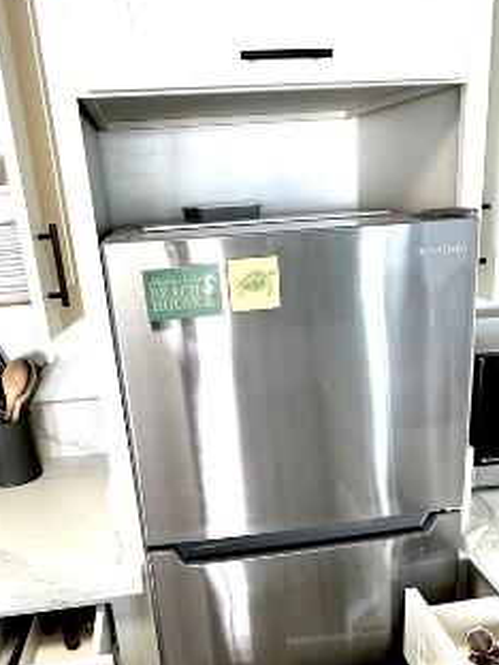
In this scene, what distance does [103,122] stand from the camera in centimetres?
149

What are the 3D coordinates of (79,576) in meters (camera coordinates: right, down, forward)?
(-0.31, 0.46, 1.17)

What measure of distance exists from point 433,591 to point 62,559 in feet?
2.46

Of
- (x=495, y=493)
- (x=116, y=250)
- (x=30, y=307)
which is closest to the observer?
(x=116, y=250)

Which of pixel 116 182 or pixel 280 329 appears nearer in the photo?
pixel 280 329

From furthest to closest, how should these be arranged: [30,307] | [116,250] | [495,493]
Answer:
[495,493], [30,307], [116,250]

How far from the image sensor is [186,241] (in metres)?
1.05

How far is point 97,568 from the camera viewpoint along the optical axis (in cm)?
119

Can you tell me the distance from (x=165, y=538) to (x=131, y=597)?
169mm

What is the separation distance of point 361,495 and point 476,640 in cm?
33

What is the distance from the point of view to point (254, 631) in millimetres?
1218

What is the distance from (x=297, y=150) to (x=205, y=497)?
894 mm

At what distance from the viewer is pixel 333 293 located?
1.12 meters

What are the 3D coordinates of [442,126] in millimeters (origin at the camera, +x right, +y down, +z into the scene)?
(346, -349, 1248)

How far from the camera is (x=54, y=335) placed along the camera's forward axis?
48.7 inches

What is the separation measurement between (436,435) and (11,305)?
0.86 metres

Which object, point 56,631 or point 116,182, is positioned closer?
point 56,631

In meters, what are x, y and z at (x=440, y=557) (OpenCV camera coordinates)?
(0.39, 0.46, 1.27)

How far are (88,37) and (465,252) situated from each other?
0.67m

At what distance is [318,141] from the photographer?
1664 millimetres

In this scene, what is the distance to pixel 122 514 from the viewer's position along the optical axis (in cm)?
116

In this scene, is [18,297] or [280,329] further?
[18,297]

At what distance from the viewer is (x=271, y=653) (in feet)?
4.05
